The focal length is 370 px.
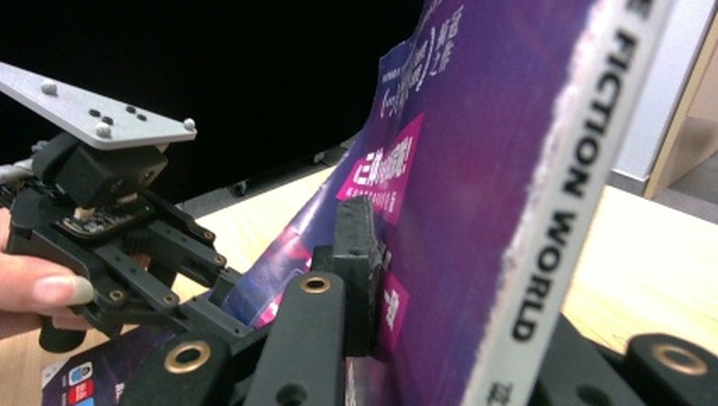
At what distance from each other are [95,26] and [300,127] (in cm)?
73.0

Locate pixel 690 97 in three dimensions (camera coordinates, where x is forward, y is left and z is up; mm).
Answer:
(1121, -1019, 325)

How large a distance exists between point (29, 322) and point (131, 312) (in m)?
0.09

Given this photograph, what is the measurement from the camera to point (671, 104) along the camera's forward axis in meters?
1.16

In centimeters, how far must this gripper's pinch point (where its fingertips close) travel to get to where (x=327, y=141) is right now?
154.9

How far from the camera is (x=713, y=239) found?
0.32 metres

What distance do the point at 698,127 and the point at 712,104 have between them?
0.721 ft

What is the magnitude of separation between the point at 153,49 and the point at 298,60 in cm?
48.3

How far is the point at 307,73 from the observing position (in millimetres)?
1404

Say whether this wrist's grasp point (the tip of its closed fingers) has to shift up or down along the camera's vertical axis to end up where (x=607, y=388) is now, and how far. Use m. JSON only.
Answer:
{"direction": "down", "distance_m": 0.019}

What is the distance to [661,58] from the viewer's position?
1.13 meters

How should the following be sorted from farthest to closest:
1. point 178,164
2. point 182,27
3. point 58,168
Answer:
1. point 178,164
2. point 182,27
3. point 58,168

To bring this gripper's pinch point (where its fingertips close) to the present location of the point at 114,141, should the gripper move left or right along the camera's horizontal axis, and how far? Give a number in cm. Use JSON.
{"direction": "left", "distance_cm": 12.2}

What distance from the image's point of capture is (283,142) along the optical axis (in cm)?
150.7

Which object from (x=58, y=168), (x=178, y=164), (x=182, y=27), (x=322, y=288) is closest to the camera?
(x=322, y=288)

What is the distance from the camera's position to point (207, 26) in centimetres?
112.7

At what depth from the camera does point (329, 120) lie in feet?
5.16

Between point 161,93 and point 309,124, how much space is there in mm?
560

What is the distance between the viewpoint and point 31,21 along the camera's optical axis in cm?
90.3

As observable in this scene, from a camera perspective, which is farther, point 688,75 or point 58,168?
point 688,75

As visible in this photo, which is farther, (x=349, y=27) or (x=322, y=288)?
(x=349, y=27)

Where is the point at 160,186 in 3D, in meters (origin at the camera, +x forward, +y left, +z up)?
(1.301, 0.702, 0.057)

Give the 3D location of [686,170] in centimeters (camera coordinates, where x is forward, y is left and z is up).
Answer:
(143.3, -129.1, 12.9)

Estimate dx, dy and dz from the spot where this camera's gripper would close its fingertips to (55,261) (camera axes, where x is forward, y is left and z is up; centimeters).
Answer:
(5.4, 14.7, -2.0)

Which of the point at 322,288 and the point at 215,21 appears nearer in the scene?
the point at 322,288

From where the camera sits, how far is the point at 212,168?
138.9 centimetres

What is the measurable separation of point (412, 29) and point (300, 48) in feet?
1.68
